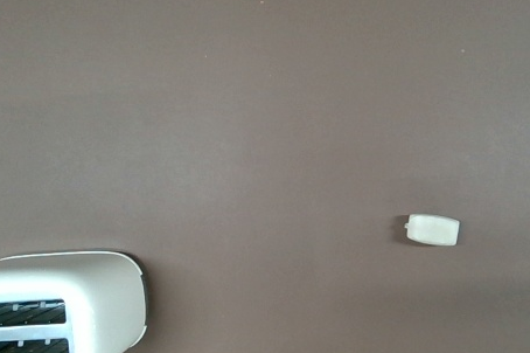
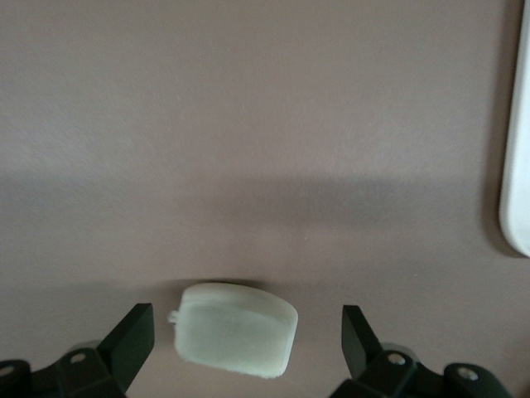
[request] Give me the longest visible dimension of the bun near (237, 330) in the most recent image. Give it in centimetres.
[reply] approx. 7.5 cm
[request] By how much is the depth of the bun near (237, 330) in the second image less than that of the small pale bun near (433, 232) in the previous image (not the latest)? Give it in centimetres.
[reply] 39.5 cm
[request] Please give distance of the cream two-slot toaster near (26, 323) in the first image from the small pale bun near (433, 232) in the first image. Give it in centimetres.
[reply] approx. 49.5 cm
